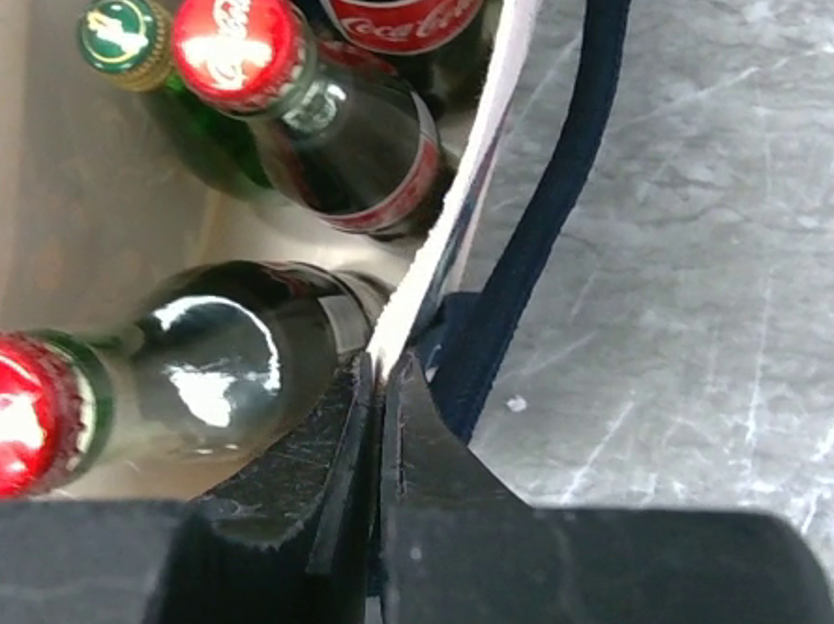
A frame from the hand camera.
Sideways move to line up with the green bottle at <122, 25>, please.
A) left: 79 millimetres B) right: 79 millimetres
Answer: A
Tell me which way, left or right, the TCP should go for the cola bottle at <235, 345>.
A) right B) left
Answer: B
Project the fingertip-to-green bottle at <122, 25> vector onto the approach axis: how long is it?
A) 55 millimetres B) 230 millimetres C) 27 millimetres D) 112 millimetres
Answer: D
